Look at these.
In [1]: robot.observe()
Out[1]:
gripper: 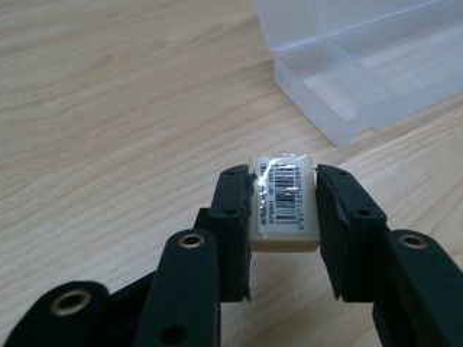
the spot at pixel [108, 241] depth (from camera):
14.6 cm
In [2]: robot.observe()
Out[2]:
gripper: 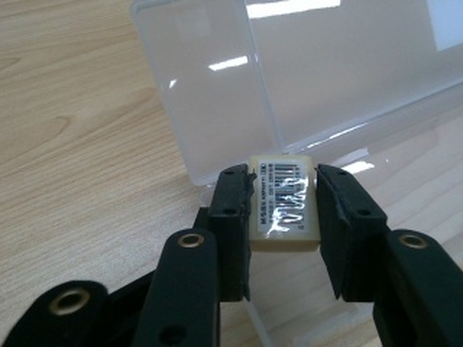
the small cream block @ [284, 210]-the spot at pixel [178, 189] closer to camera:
The small cream block @ [284, 210]
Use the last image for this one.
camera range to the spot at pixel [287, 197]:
10.0 cm
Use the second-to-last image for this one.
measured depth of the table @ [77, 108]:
20.3 cm
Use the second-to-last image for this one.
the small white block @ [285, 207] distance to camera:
9.7 cm
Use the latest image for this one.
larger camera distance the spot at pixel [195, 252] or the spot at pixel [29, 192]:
The spot at pixel [29, 192]
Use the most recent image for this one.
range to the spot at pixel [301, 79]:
14.1 cm
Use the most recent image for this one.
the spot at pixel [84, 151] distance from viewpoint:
16.9 cm
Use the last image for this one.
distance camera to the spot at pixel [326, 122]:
14.8 cm
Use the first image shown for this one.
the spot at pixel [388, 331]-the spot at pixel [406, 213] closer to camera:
The spot at pixel [388, 331]
